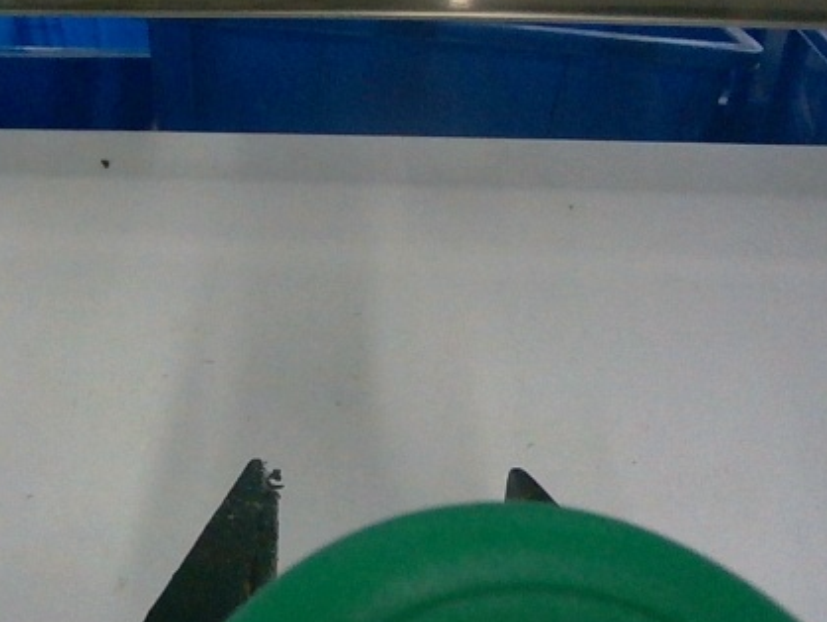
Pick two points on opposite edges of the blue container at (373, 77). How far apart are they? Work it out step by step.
Actual size ≈ 46.7 cm
Edges: (156, 73), (745, 84)
Size in pixels = √((745 - 156)² + (84 - 73)²) = 589 px
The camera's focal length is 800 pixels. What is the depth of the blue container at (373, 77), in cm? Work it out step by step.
Distance from the camera = focal length × actual size / size in pixels = 800 × 46.7 / 589 = 63.4 cm
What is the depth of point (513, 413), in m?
0.27
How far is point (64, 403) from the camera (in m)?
0.28
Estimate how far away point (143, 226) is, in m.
0.34
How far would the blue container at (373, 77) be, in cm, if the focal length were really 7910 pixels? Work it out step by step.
Distance from the camera = focal length × actual size / size in pixels = 7910 × 46.7 / 589 = 627.2 cm
